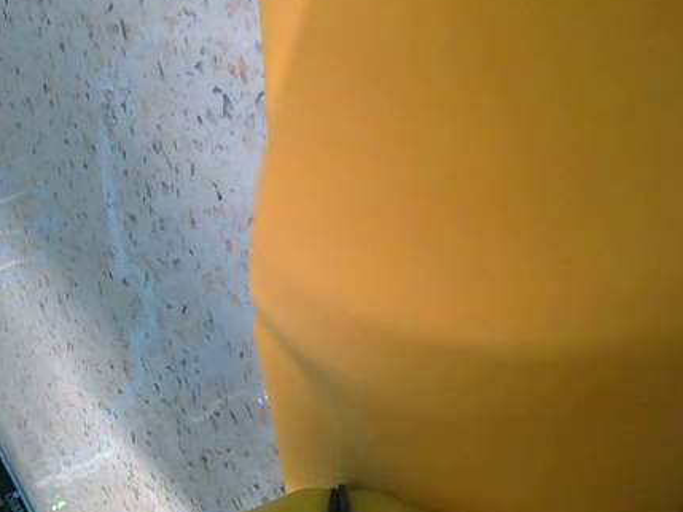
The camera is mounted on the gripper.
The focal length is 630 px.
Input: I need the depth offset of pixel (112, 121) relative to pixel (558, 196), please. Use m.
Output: 0.073 m
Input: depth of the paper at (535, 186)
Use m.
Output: 0.061 m
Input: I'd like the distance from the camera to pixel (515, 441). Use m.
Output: 0.070 m
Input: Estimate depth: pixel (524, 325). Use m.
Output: 0.065 m
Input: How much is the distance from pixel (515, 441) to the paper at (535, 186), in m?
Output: 0.029 m
